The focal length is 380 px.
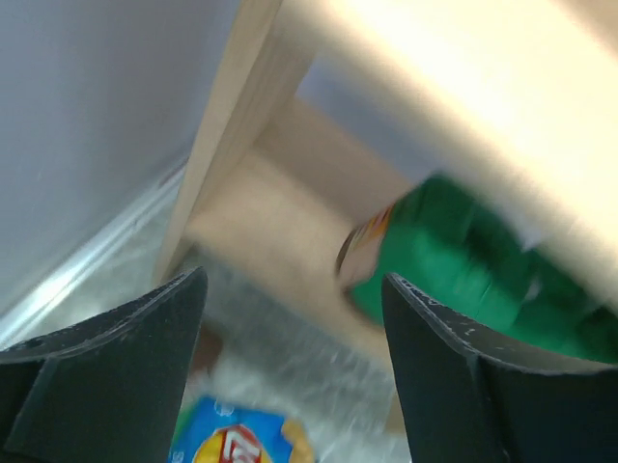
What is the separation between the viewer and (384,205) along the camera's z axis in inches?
16.06

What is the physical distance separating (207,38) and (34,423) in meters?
0.381

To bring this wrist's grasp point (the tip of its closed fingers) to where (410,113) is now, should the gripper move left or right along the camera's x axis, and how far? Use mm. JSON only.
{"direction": "right", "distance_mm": 45}

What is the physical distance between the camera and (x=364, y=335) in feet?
1.111

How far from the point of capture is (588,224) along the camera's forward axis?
0.155 m

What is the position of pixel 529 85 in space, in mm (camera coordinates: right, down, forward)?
(106, -71, 178)

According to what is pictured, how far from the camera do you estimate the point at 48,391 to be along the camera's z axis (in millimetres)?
62

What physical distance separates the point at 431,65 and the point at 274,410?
461 mm

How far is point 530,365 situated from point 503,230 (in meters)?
0.260

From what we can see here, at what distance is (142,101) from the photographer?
34.5 centimetres

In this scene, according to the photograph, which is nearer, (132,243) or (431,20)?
(431,20)

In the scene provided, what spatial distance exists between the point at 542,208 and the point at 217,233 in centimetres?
23.4

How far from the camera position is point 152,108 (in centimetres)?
37.4

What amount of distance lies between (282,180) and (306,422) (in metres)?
0.333

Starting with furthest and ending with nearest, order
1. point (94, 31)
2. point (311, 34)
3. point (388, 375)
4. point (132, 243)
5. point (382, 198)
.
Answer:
point (388, 375)
point (132, 243)
point (382, 198)
point (94, 31)
point (311, 34)

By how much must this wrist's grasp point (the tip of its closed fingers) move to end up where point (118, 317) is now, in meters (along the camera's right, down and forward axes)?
(-0.042, 0.003, -0.055)

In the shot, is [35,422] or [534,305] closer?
[35,422]

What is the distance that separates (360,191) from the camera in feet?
1.313

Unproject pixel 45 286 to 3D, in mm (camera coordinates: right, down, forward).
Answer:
(-305, 62, 435)

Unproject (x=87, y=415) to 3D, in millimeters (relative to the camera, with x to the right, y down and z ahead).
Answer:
(-43, 35, 73)

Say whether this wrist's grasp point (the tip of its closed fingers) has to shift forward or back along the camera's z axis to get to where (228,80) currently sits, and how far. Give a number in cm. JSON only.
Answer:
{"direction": "forward", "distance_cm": 1.9}

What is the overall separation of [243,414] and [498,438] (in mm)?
434

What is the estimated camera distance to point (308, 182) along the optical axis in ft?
1.226

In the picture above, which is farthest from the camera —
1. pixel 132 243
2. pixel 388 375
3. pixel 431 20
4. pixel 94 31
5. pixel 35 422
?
pixel 388 375

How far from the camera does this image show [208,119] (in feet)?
0.632

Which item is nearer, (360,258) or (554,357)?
(554,357)

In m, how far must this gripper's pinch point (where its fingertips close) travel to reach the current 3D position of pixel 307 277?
0.186
